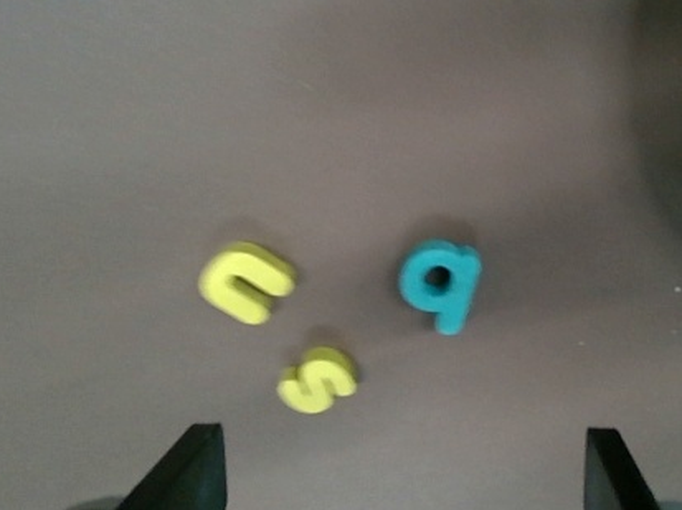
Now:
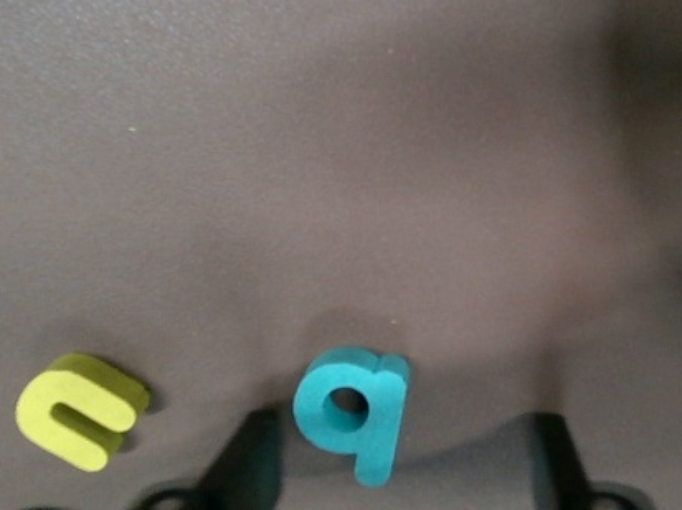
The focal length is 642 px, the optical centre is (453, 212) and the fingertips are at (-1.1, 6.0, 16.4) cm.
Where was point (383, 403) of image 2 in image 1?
[462, 277]
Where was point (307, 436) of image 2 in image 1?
[407, 300]
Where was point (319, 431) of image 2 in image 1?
[415, 296]
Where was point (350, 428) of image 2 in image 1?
[437, 294]
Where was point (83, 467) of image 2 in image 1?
[247, 322]
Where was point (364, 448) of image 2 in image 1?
[446, 307]
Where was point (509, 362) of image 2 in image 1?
[540, 248]
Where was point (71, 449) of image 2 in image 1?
[240, 308]
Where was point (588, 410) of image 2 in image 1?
[587, 284]
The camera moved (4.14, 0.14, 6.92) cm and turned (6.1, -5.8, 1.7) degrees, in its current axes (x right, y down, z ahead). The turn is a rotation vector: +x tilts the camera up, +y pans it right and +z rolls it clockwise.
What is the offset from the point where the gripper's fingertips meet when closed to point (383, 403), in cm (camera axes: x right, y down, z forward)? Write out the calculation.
Same point in image 1: (462, 277)
Lens distortion: small
With the camera's turn undone = (462, 277) rotated by (-6.1, 5.8, -1.7) degrees = (531, 347)
Parallax in x = 531 - 383 = 148 px
Pixels from centre = 531 - 453 = 78 px
Depth = (focal length * move right - pixels from centre * move ahead) / parallax = (642 * 4.14 - 78 * 6.92) / 148 = (2657.88 - 539.76) / 148 = 2118.12 / 148 = 14.3 cm
Right of the camera = (x - centre x) * depth / focal length = (383 - 453) * 14.3 / 642 = -1.6 cm
Down from the camera = (y - centre y) * depth / focal length = (403 - 212) * 14.3 / 642 = 4.3 cm
From the fingertips = (right, down, depth) - fingertips = (-1.6, 4.3, 14.3) - (-1.1, 6.0, 16.4) = (-0.5, -1.7, -2.1) cm
If I closed now, would that point be between the fingertips? no
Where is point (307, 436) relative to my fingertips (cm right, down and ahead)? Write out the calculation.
Same point in image 1: (407, 300)
Lens distortion: small
With the camera's turn undone = (407, 300) rotated by (-6.1, 5.8, -1.7) degrees = (476, 371)
Parallax in x = 476 - 307 = 169 px
Pixels from centre = 476 - 453 = 23 px
Depth = (focal length * move right - pixels from centre * move ahead) / parallax = (642 * 4.14 - 23 * 6.92) / 169 = (2657.88 - 159.16) / 169 = 2498.72 / 169 = 14.8 cm
Right of the camera = (x - centre x) * depth / focal length = (307 - 453) * 14.8 / 642 = -3.4 cm
Down from the camera = (y - centre y) * depth / focal length = (436 - 212) * 14.8 / 642 = 5.2 cm
From the fingertips = (right, down, depth) - fingertips = (-3.4, 5.2, 14.8) - (-1.1, 6.0, 16.4) = (-2.3, -0.8, -1.6) cm
If I closed now, would that point be between the fingertips? maybe
